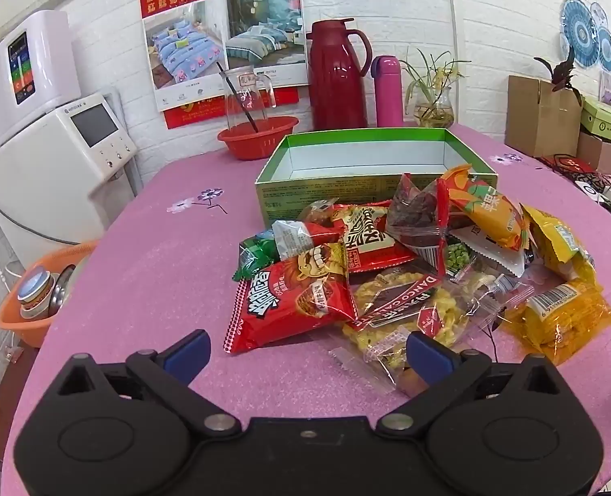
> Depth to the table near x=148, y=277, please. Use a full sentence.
Measured from the camera, the table near x=148, y=277 is 13.0 inches away.
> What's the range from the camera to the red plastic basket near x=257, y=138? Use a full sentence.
Along the camera's viewing axis, the red plastic basket near x=257, y=138 is 23.1 inches out.
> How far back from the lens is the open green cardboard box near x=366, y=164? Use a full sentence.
Looking through the camera, the open green cardboard box near x=366, y=164 is about 19.9 inches away.
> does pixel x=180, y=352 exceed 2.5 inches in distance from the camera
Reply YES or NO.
YES
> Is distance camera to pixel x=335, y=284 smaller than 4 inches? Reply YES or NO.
NO
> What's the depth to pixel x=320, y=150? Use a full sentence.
From the viewpoint of this photo, pixel x=320, y=150 is 19.8 inches away.
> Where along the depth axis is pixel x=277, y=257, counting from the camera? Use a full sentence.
The distance from the camera to pixel x=277, y=257 is 11.4 inches.
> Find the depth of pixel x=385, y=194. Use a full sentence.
Seen from the camera, pixel x=385, y=194 lies at a depth of 12.5 inches.
